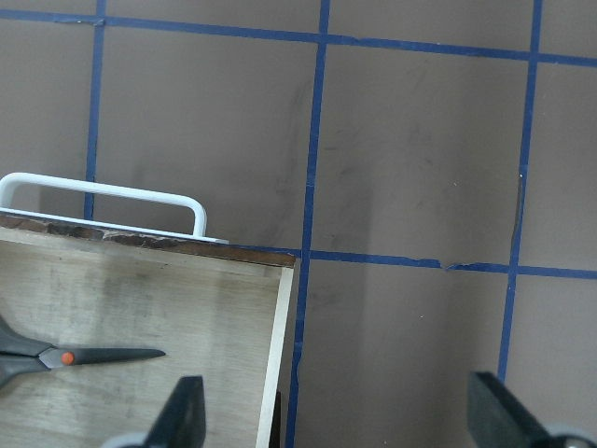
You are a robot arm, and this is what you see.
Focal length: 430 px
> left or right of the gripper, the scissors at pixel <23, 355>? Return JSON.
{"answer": "left"}
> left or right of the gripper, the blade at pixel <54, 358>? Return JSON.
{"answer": "left"}
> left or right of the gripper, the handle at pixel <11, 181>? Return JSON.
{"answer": "left"}
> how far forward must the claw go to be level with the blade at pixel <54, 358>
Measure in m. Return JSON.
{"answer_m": 0.183}
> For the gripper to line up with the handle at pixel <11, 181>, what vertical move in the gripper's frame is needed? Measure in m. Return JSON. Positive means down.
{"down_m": -0.075}
